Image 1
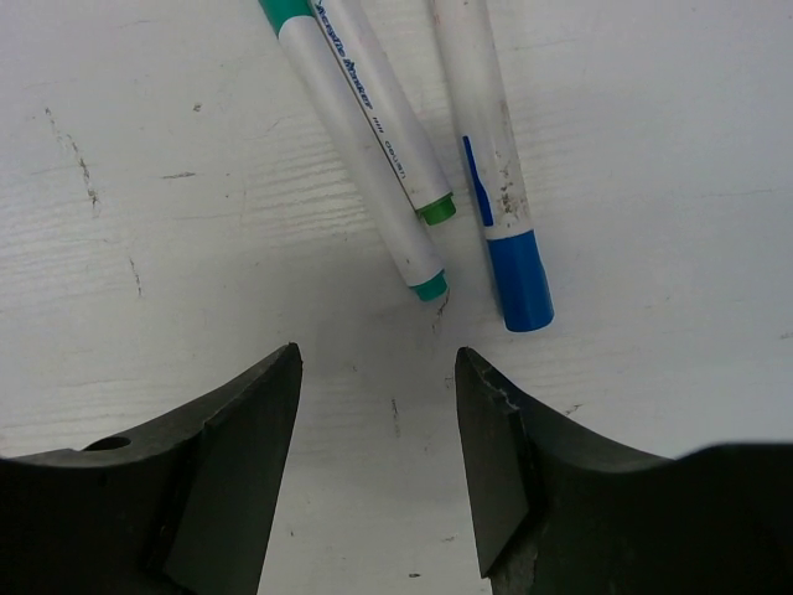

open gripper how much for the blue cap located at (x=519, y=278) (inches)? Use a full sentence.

In reality, the blue cap located at (x=519, y=278) is 0.6 inches wide.

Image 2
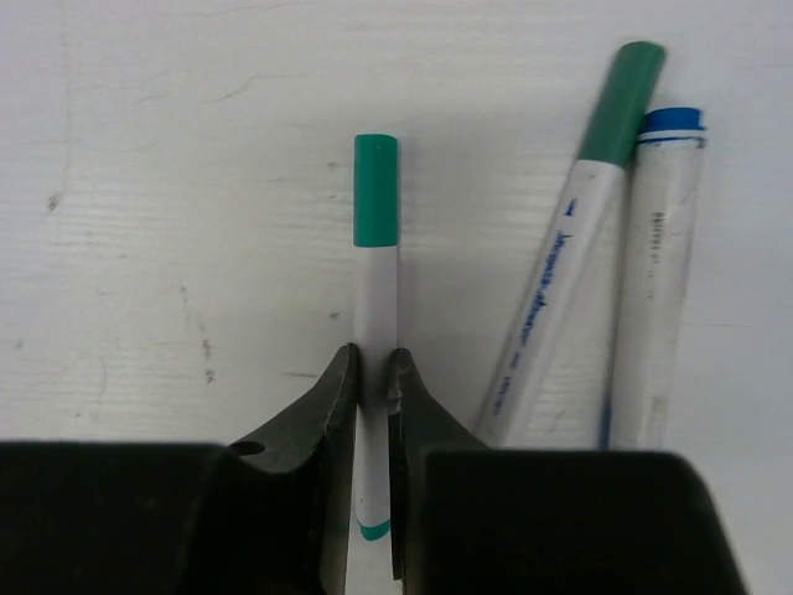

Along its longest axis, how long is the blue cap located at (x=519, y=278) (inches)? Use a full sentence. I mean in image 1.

Based on the photo, the length of the blue cap located at (x=519, y=278) is estimated at 1.2 inches.

